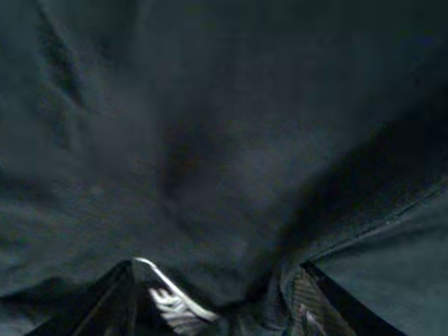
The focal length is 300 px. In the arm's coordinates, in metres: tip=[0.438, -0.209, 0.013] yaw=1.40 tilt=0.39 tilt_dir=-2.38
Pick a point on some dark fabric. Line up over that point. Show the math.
Dark fabric: at (196, 122)
Where the gripper would land: (229, 248)
Offset right in the picture ≈ -0.012 m
Offset up in the picture ≈ 0.047 m
Picture right, in the arm's axes = (cos(yaw), sin(yaw)) = (cos(1.40), sin(1.40)) = (0.170, 0.985)
Picture up, in the arm's axes = (-sin(yaw), cos(yaw)) = (-0.985, 0.170)
Move = offset right × picture right + offset up × picture up = -0.012 × (0.170, 0.985) + 0.047 × (-0.985, 0.170) = (-0.048, -0.004) m
Target = tip + move = (0.438, -0.209) + (-0.048, -0.004) = (0.390, -0.213) m
Distance to move = √((-0.048)² + (-0.004)²) = 0.048 m
Lined up to begin with (within 0.02 m)? 0.048 ≥ 0.02, so no
